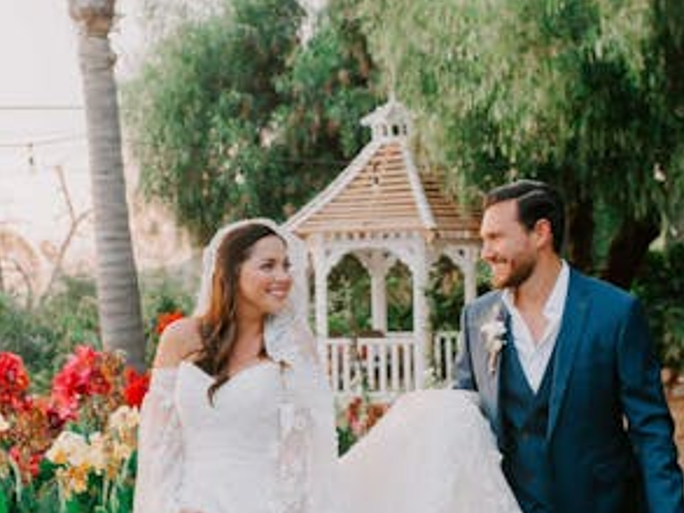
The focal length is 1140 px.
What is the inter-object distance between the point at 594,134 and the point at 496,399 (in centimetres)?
1026

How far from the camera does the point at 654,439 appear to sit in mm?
3193

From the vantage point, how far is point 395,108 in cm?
1578

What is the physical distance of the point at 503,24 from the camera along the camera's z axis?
503 inches

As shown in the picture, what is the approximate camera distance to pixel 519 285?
3457 mm

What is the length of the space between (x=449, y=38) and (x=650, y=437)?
36.0ft

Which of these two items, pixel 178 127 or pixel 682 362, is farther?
pixel 178 127

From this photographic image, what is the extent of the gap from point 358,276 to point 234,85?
400 centimetres

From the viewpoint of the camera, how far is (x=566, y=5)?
12.7m

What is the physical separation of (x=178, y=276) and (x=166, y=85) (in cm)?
393

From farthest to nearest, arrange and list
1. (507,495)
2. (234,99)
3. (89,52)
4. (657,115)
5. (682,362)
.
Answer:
(234,99), (682,362), (657,115), (89,52), (507,495)

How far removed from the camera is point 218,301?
3.37 metres

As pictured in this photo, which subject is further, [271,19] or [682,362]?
[271,19]

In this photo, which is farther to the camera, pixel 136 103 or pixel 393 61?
pixel 136 103

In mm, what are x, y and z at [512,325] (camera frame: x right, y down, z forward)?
(506, 207, 3454)

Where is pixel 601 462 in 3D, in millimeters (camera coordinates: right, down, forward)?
(737, 590, 3292)

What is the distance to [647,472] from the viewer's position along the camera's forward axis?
3197 mm

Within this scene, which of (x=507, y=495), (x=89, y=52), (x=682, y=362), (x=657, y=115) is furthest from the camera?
(x=682, y=362)

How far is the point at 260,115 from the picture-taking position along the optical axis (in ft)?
66.4

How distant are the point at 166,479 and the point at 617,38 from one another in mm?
9695

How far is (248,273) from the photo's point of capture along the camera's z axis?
131 inches

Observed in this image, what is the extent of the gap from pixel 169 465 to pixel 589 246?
13978 millimetres

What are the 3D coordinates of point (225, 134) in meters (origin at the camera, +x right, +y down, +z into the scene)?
(-1.99, -2.07, 19.51)
